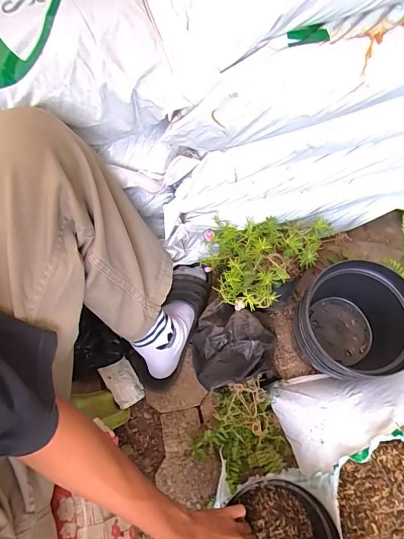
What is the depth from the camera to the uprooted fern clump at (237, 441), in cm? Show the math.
Edges: (223, 387), (261, 475)
Actual size parallel to the image plane ≈ 16.5 cm
Size in the image = √((261 − 223)² + (475 − 387)²) = 96 px
Focal length ≈ 370 px
Distance = focal length × actual size / size in the image = 370 × 16.5 / 96 = 63.6 cm
